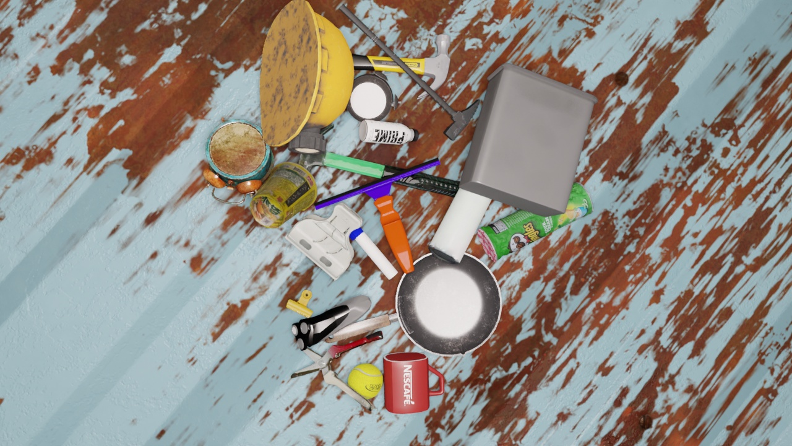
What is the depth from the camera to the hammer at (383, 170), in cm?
110.4
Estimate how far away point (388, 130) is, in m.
1.069
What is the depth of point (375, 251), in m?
1.091
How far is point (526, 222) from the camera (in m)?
1.073
